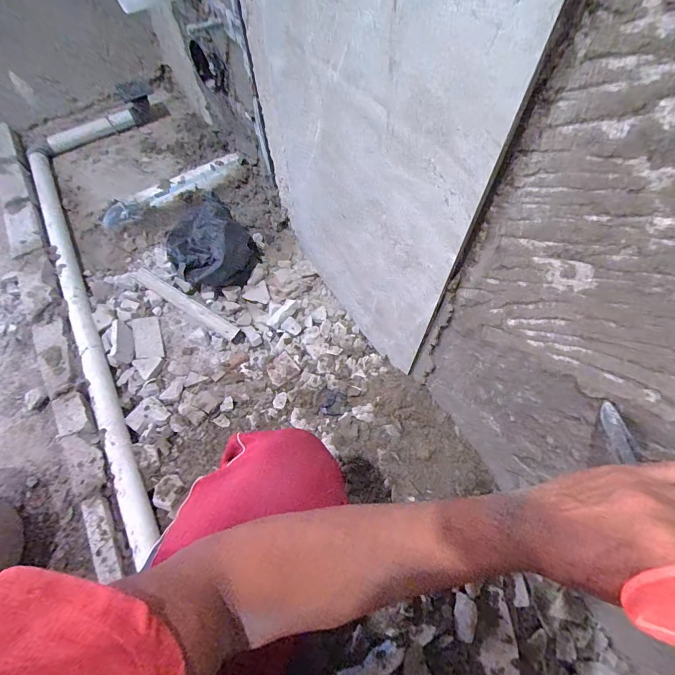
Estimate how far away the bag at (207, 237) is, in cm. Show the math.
Edge pixels: (181, 218), (244, 285)
True size: about 23.4 cm
Size in pixels = sqrt((244 - 181)^2 + (285 - 218)^2) = 92 px
Focal length: about 360 px
Distance = focal length * true size / size in pixels = 360 * 23.4 / 92 = 91.6 cm
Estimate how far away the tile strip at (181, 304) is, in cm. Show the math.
Edge pixels: (132, 271), (237, 338)
True size: about 30.8 cm
Size in pixels = sqrt((237 - 132)^2 + (338 - 271)^2) = 125 px
Distance = focal length * true size / size in pixels = 360 * 30.8 / 125 = 88.7 cm
